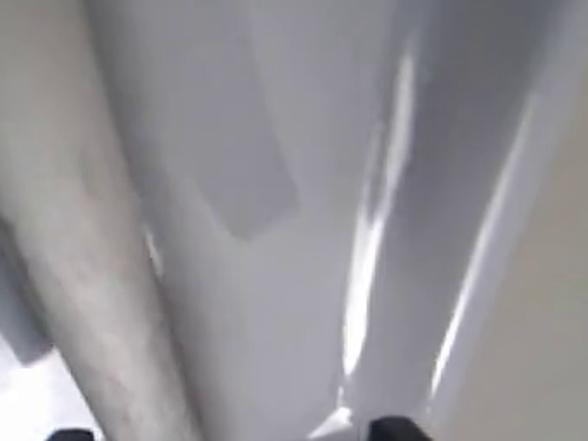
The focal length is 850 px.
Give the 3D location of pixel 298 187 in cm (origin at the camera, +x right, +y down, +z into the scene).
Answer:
(0.1, -0.4, 10.9)

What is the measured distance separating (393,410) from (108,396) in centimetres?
7.2

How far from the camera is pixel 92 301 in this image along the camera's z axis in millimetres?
90

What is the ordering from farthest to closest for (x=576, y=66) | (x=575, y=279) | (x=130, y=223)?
(x=575, y=279)
(x=576, y=66)
(x=130, y=223)

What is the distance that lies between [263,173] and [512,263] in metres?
0.062

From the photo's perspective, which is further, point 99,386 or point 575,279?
point 575,279

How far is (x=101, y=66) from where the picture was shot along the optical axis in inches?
3.05

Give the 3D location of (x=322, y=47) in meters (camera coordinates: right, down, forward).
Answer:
(0.003, -0.019, 0.094)

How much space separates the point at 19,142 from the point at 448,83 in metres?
0.053

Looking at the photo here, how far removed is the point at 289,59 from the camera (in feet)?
0.305

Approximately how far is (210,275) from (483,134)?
0.040 m

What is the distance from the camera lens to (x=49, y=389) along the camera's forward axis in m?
0.121

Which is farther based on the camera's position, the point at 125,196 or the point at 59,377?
the point at 59,377

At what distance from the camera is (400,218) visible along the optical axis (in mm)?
122

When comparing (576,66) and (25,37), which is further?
(576,66)

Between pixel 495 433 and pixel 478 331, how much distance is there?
5.8cm

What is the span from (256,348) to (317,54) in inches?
2.20

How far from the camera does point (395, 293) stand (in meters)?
0.135

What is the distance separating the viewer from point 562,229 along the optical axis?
0.148 metres

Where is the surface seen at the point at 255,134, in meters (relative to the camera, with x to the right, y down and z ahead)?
(-0.005, -0.010, 0.099)

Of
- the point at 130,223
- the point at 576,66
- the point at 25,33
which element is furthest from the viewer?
the point at 576,66

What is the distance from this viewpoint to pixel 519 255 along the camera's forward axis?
0.149m

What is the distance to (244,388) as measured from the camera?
0.142m
